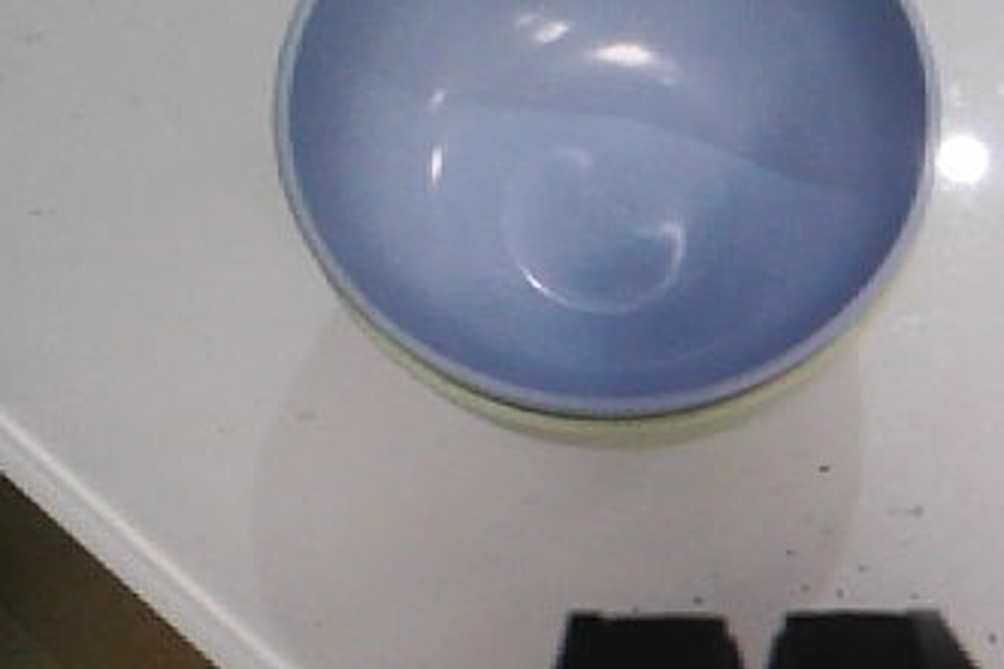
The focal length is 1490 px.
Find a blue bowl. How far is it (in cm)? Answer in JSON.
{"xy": [606, 101], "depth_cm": 36.1}
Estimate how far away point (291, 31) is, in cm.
30.3
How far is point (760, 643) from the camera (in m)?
0.329
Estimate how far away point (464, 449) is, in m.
0.347
